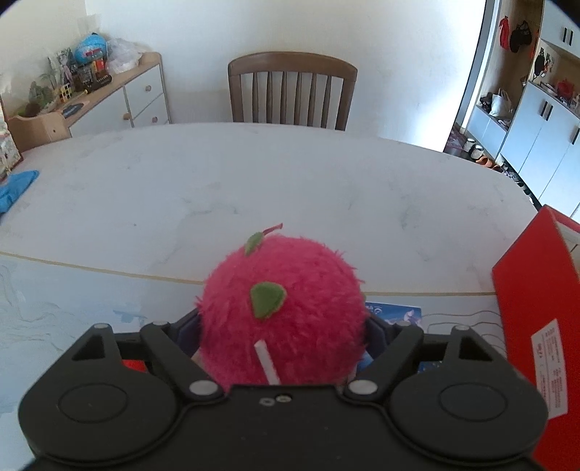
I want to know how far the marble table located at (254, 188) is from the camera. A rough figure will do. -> about 31 cm
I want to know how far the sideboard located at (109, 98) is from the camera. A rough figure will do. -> about 56 cm
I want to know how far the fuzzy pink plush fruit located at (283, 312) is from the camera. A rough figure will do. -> about 11 cm
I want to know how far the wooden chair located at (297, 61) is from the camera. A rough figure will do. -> about 77 cm
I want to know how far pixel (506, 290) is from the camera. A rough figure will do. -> about 21 cm
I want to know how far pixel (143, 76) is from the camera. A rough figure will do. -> about 71 cm
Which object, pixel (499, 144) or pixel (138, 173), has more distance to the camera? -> pixel (499, 144)
